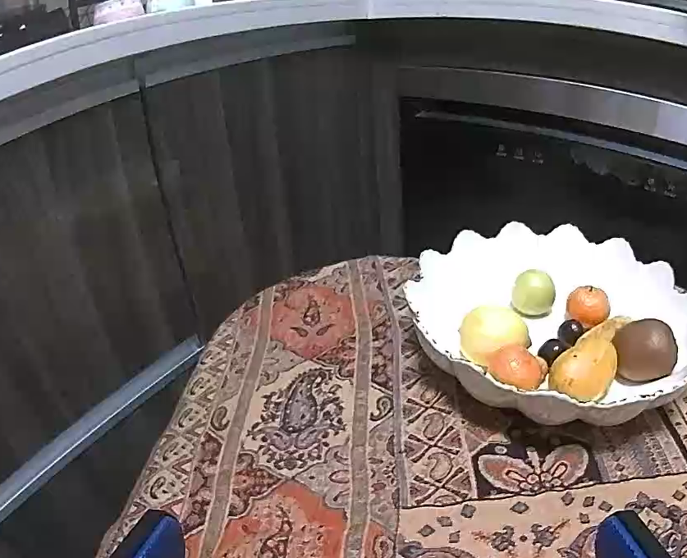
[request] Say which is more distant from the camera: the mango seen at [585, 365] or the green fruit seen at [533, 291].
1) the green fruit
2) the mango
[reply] 1)
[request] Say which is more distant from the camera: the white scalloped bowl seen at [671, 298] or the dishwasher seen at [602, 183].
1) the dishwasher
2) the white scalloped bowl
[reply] 1)
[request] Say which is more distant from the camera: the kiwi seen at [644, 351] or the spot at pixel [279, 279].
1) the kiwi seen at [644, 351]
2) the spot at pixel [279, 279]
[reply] 2)
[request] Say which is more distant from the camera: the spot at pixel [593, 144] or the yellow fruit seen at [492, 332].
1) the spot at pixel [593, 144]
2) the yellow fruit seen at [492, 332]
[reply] 1)
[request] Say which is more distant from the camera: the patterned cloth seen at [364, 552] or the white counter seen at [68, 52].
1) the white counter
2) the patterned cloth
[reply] 1)
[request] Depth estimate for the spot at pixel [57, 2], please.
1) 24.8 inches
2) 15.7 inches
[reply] 1)
